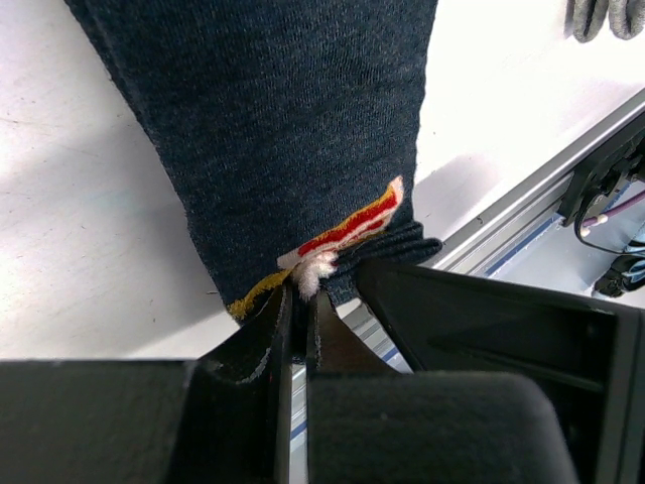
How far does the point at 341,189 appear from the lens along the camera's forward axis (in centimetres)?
11.8

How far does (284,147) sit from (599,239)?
565 mm

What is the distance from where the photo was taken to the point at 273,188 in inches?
4.15

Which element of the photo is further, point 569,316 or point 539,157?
point 539,157

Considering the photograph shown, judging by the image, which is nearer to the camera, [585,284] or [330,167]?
[330,167]

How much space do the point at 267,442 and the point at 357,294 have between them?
9.9 cm

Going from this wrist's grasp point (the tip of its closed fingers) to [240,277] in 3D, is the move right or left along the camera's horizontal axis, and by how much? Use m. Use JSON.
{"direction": "left", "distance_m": 0.019}

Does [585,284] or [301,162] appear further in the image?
[585,284]

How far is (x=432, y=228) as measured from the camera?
206mm

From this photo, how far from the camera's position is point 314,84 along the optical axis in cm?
9.3

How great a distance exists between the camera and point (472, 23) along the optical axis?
0.131 metres

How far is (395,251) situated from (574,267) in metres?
0.481

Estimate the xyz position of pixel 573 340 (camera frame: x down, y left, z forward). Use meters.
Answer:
(0.029, -0.077, 0.119)

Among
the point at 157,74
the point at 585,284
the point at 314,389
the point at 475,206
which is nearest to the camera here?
the point at 314,389

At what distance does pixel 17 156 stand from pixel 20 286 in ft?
0.110

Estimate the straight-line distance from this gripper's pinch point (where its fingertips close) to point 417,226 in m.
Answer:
0.051

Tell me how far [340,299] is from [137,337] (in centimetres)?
7.2

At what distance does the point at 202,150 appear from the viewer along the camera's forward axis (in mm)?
91

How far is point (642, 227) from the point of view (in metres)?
0.692

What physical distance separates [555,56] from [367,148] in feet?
0.411

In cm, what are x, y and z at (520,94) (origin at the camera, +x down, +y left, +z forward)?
(-6.8, -9.1, 17.8)

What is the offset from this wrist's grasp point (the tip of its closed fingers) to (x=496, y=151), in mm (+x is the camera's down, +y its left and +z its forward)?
(-64, -94, 48)

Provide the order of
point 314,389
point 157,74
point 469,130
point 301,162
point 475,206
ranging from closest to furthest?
point 314,389 → point 157,74 → point 301,162 → point 469,130 → point 475,206

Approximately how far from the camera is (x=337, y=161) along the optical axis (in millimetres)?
111

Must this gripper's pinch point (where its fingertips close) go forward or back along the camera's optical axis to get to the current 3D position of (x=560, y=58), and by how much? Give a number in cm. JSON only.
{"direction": "forward", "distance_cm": 3.1}

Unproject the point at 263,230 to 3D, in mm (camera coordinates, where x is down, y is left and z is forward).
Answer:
(-4, 16, 113)

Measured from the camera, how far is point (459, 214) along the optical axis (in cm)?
21.5
